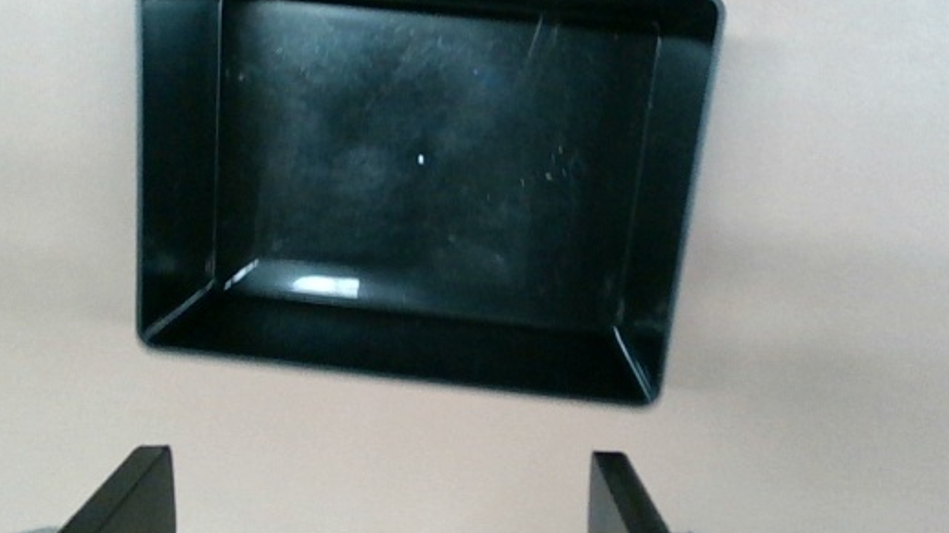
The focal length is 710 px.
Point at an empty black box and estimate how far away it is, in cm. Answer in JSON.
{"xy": [184, 171], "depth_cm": 47.6}
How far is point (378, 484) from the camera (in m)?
0.558
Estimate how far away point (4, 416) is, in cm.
57.3
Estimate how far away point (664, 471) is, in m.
0.535
